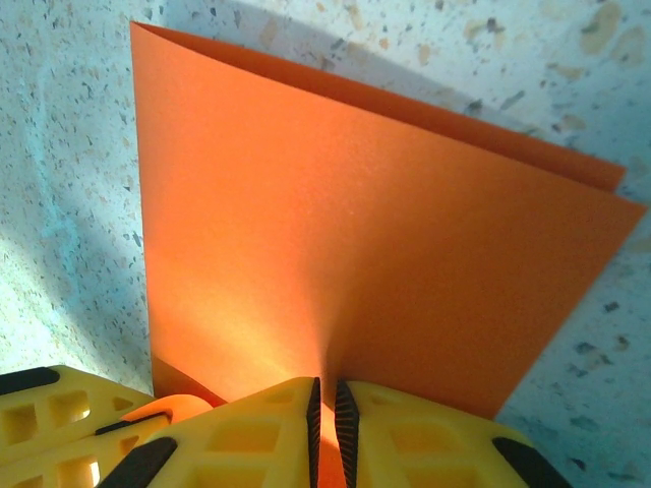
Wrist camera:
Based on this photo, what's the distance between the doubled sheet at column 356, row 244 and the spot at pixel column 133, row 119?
Looks like 0.075 m.
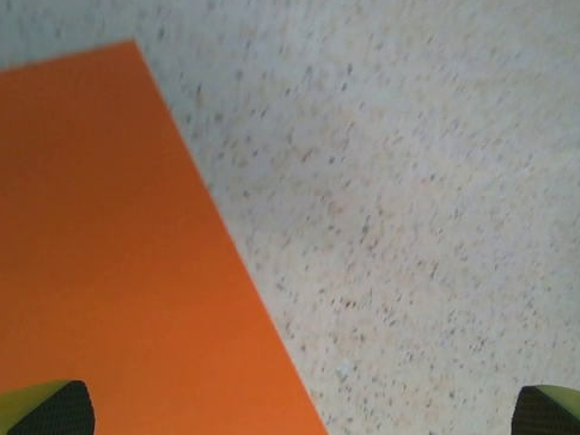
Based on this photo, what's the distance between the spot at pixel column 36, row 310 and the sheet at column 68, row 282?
Looks like 0.013 m.
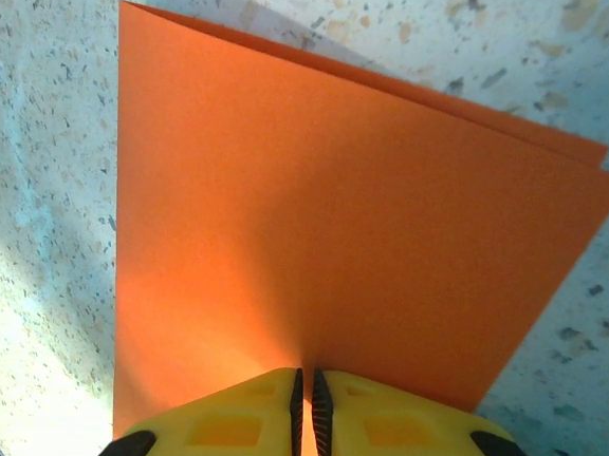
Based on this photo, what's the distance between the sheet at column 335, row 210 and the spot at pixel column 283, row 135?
Looks like 0.017 m.
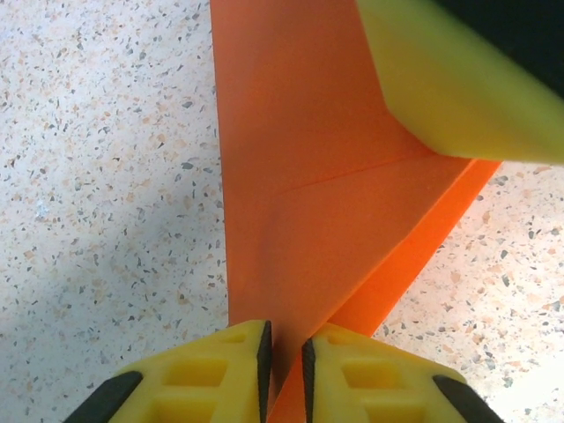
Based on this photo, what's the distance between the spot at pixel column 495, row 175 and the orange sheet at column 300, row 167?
Looks like 0.064 m.
